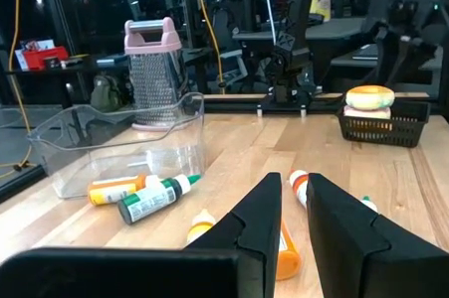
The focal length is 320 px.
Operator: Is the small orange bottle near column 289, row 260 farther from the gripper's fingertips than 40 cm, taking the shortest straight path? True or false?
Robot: False.
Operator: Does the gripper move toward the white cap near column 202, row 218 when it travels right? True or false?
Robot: False.
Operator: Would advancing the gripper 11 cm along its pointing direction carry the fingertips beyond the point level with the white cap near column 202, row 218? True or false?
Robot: False.
